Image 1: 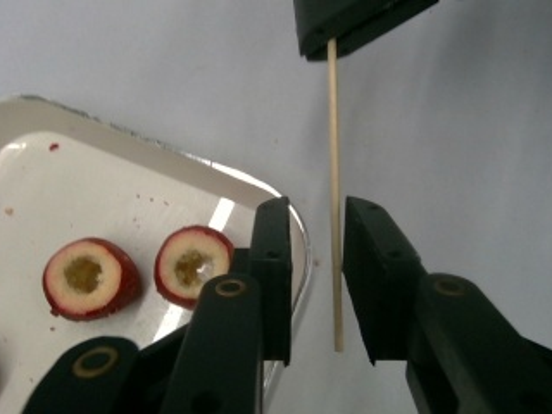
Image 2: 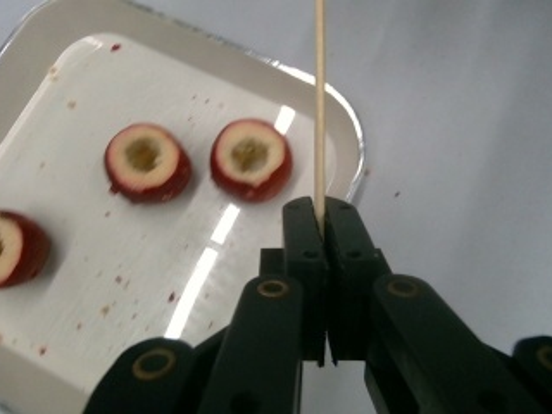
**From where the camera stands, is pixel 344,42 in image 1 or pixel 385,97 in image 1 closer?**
pixel 344,42 in image 1

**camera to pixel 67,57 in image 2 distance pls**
166 mm

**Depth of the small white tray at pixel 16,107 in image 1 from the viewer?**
152 mm

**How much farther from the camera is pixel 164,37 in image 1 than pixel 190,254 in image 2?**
32 mm

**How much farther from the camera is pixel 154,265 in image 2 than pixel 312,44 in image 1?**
41 mm

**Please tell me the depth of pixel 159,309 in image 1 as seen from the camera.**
147 mm

